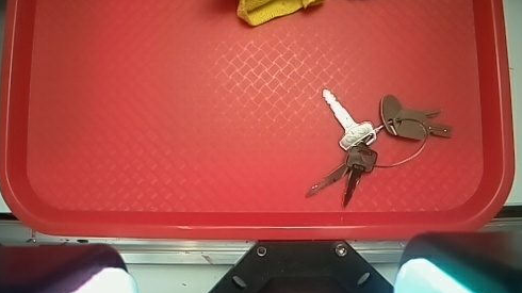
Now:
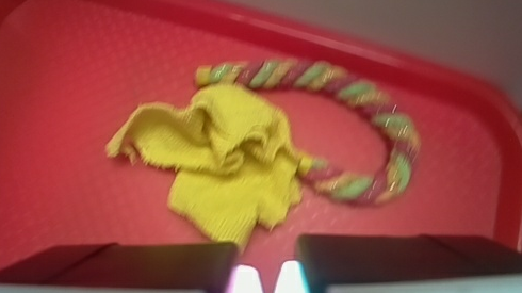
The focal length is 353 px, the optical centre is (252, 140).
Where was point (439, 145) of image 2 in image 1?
out of view
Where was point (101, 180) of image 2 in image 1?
[179, 36]
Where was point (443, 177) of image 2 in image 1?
out of view
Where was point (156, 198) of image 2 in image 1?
[224, 35]
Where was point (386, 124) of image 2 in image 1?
out of view
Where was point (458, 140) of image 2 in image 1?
out of view
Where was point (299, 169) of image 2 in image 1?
out of view
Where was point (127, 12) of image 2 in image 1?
out of view
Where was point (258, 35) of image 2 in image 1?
out of view
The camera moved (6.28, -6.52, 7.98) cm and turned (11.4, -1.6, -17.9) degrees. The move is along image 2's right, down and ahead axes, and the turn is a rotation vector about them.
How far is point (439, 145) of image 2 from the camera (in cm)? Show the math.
In image 1: out of view, so can't triangulate
Depth ≈ 22.1 cm
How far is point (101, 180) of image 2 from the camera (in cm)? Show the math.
In image 1: (179, 36)
Lens distortion: small
Without the rotation = (179, 36) rotated by (-11.4, 1.6, 17.9) degrees = (215, 93)
Parallax in x = 215 - 101 = 114 px
Pixels from centre = 215 - 252 = -37 px
Depth = (focal length × move right - pixels from centre × move ahead) / parallax = (353 × 6.28 - (-37) × 7.98) / 114 = (2216.84 - (-295.26)) / 114 = 2512.1 / 114 = 22.0 cm
